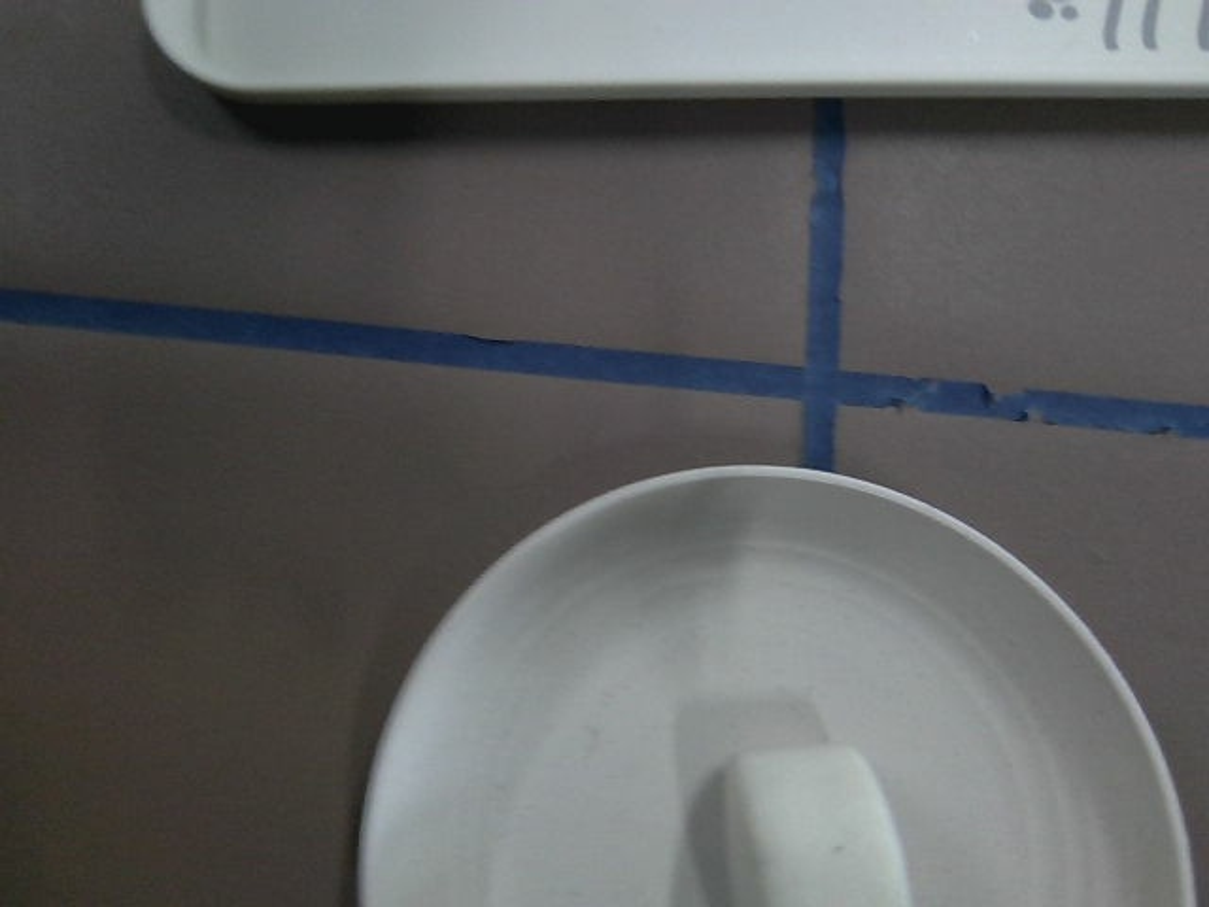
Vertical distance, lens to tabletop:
250 millimetres.
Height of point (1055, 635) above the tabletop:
25 millimetres.
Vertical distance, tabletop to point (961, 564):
24 millimetres.
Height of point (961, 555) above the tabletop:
25 millimetres.
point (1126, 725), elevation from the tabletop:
27 millimetres.
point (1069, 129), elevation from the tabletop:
0 millimetres.
